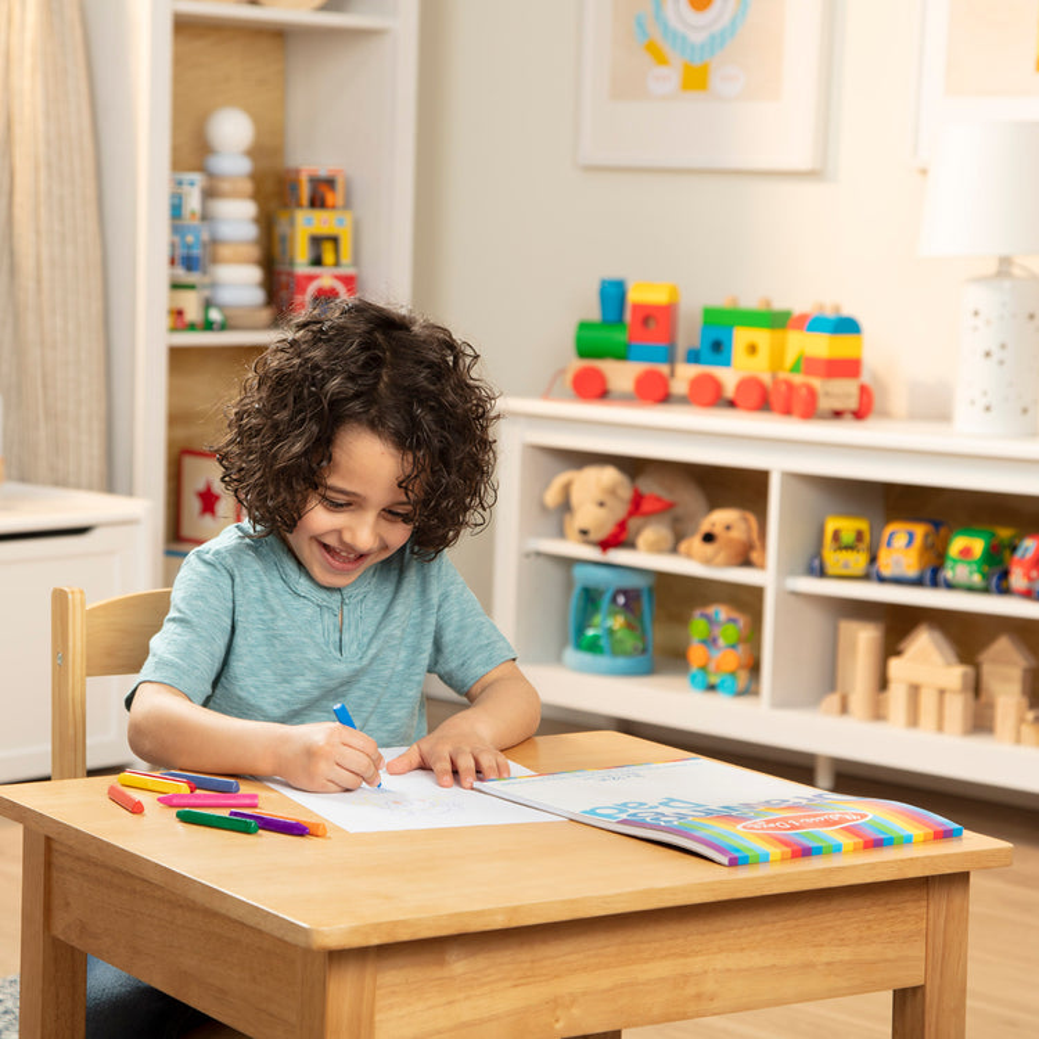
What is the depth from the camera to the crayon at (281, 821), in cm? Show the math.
Edges: (232, 814), (327, 831)
Physical size parallel to the image plane ≈ 6.1 cm
Apparent size = √((327 − 232)² + (831 − 814)²) = 97 px
Focal length ≈ 3180 px
Distance from the camera = focal length × physical size ÷ apparent size = 3180 × 6.1 ÷ 97 = 200.0 cm
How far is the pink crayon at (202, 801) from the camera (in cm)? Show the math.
Edges: (157, 800), (258, 800)
Physical size parallel to the image plane ≈ 6.8 cm
Apparent size = 258 − 157 = 101 px
Distance from the camera = focal length × physical size ÷ apparent size = 3180 × 6.8 ÷ 101 = 214.1 cm
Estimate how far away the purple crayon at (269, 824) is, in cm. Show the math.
Edges: (229, 815), (309, 831)
Physical size parallel to the image plane ≈ 5.2 cm
Apparent size = √((309 − 229)² + (831 − 815)²) = 82 px
Distance from the camera = focal length × physical size ÷ apparent size = 3180 × 5.2 ÷ 82 = 201.7 cm
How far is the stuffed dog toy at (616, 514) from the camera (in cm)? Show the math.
Edges: (543, 503), (709, 507)
Physical size parallel to the image plane ≈ 31.9 cm
Apparent size = √((709 − 543)² + (507 − 503)²) = 166 px
Distance from the camera = focal length × physical size ÷ apparent size = 3180 × 31.9 ÷ 166 = 611.1 cm
